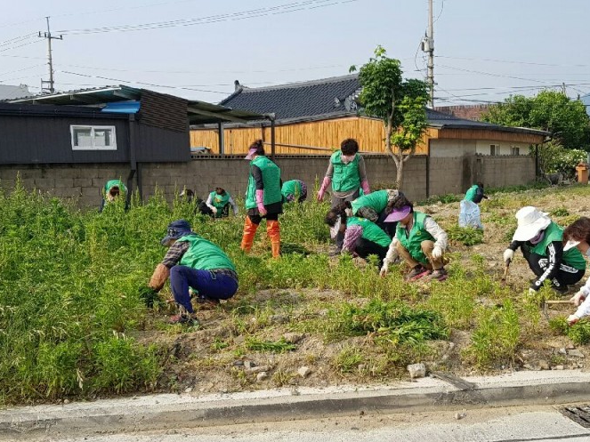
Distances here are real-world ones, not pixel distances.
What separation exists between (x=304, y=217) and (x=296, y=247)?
1.33 meters

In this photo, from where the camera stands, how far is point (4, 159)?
13123 mm

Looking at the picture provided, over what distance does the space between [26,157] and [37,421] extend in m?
10.0

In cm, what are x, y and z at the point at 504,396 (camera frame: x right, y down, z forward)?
(139, 116, 464)

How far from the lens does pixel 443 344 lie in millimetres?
5224

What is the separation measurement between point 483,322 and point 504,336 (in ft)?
0.66

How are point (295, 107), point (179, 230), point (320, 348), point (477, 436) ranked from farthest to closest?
point (295, 107) > point (179, 230) > point (320, 348) > point (477, 436)

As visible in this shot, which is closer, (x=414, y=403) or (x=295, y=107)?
(x=414, y=403)

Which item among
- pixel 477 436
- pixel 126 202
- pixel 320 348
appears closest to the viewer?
pixel 477 436

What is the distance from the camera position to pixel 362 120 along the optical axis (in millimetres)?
24565

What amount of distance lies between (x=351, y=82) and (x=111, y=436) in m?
28.6

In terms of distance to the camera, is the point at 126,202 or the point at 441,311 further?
the point at 126,202

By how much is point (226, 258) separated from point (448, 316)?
6.39ft

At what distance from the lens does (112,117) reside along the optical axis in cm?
1447

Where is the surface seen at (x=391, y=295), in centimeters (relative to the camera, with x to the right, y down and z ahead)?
(89, 70, 654)

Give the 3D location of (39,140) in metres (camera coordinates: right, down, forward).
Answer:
(-4.86, -1.54, 13.51)

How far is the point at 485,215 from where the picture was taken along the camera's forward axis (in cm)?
1427

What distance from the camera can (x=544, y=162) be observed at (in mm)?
33662

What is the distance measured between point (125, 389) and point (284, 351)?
45.9 inches

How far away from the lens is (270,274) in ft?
23.2

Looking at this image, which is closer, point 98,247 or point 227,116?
point 98,247

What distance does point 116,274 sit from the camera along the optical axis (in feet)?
20.0

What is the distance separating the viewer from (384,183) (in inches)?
811
